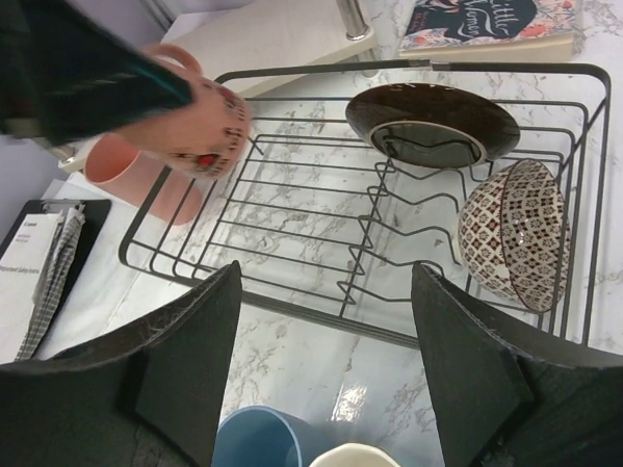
**Question:** Would a gripper starting at the left edge of the image have more or less risk of hitting the pink handled cup than one at the right edge?
**Answer:** More

**Question:** Which edge of the photo, left or right, is the pink handled cup nearer to?
**Answer:** Left

